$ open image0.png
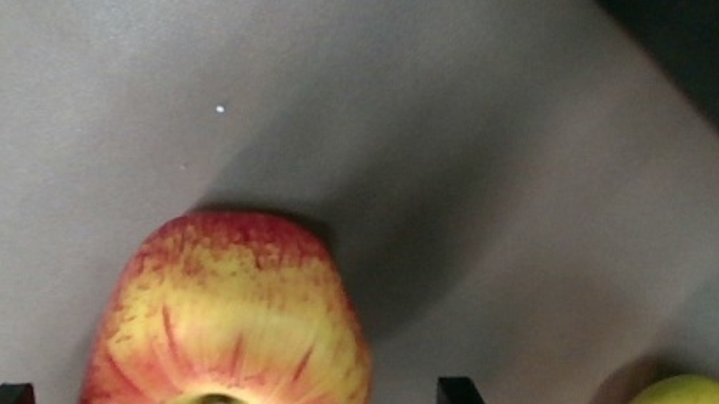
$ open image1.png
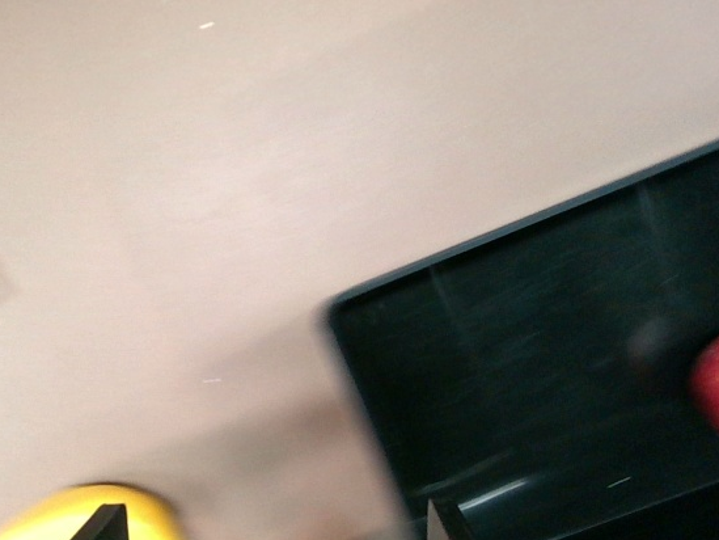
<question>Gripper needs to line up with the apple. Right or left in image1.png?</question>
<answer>Right.</answer>
